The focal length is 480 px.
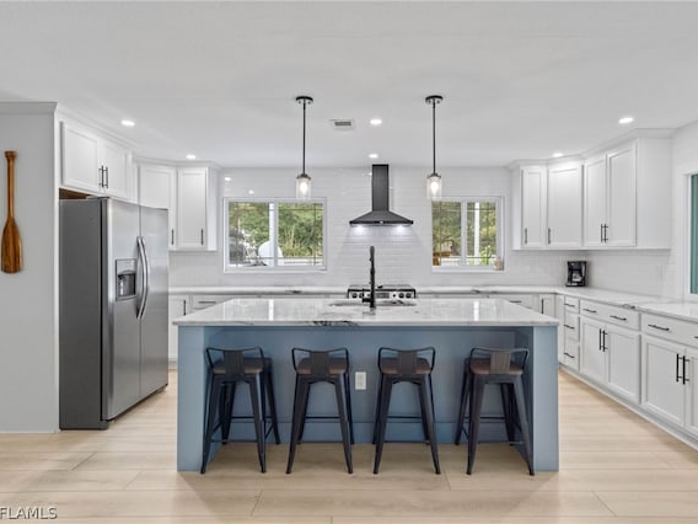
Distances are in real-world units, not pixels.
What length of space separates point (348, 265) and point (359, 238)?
14.5 inches

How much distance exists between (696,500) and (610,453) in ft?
2.02

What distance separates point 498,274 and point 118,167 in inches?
174

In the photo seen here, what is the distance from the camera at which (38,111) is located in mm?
3523

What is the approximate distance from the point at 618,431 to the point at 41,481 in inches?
150

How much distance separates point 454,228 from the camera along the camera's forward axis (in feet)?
19.9

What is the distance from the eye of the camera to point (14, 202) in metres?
3.53

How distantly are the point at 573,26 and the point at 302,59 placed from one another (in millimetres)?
1414

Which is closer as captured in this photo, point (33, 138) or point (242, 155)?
point (33, 138)

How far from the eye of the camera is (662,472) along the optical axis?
9.11ft

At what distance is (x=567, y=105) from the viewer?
3.49m

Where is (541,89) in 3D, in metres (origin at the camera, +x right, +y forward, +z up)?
(1.29, 3.16, 1.16)

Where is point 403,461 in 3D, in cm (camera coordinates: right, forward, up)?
(34, 295, -124)

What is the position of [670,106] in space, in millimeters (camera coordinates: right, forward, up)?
(2400, 3487, 1161)

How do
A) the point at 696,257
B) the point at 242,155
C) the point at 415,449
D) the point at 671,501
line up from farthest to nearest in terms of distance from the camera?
the point at 242,155 > the point at 696,257 > the point at 415,449 > the point at 671,501

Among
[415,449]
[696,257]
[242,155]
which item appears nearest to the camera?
[415,449]

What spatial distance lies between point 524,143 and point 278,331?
123 inches

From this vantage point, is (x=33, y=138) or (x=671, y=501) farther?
(x=33, y=138)

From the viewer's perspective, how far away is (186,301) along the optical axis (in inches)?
210

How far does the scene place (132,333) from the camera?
3.92m

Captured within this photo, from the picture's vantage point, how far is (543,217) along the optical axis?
18.2 feet

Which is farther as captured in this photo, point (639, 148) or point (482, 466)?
point (639, 148)

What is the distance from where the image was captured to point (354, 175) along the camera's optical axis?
19.6 feet
